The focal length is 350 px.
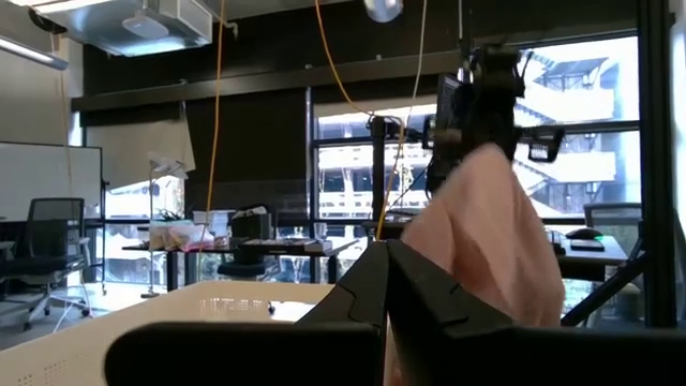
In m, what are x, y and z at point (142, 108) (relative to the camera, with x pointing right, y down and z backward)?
(-2.181, -0.943, -3.674)

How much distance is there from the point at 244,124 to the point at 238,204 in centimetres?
78.8

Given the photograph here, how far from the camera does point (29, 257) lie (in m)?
3.126

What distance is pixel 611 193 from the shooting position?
3.034 metres

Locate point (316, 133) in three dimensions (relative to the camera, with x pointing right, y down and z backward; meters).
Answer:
(-0.285, -0.613, -3.346)

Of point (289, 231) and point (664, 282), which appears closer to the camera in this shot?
point (664, 282)

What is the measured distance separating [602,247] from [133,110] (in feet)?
13.753

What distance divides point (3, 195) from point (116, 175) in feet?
2.927

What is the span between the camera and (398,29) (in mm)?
3152

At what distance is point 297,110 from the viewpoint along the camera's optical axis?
10.945ft

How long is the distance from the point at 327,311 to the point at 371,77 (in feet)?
10.910

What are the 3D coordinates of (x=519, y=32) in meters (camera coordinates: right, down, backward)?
(1.526, -1.450, -3.031)

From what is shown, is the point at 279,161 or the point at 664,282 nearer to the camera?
the point at 664,282

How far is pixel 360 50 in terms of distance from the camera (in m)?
3.219

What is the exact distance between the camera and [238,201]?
3423 mm

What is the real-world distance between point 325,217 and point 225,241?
1102 mm

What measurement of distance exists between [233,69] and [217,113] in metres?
0.473

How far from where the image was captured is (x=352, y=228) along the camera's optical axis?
10.807 ft

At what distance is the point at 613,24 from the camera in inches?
113.14

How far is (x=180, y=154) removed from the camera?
3563 millimetres

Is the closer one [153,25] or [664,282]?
[664,282]
